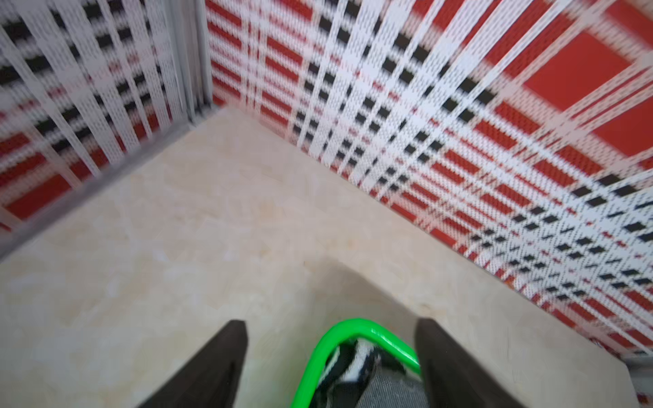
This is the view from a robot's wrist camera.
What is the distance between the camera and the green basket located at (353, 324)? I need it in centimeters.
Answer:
28.1 cm
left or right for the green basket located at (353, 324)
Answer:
right
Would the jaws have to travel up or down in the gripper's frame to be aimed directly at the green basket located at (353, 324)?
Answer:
down
